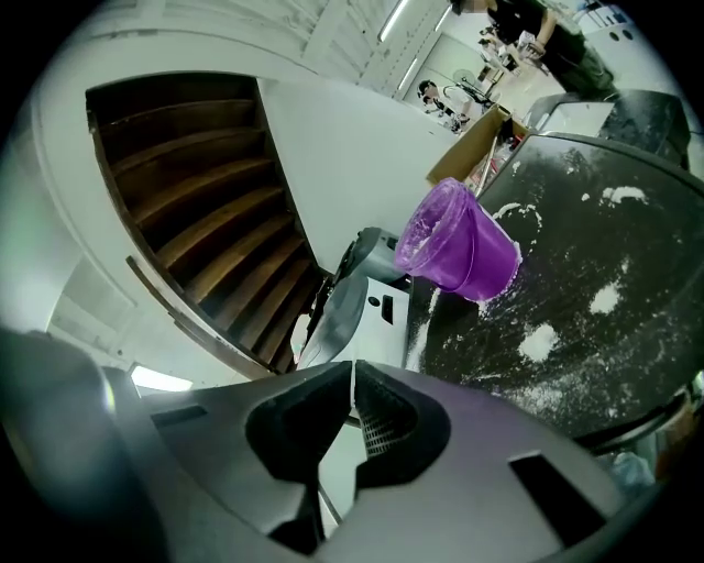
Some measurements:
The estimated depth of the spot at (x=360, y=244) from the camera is 46.0 inches.
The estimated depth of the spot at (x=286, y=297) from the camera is 62.6 inches.
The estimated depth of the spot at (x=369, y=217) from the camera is 60.3 inches.
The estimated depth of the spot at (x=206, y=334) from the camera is 47.0 inches.
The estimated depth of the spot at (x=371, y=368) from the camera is 3.6 inches.
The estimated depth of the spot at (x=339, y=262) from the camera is 79.4 inches.
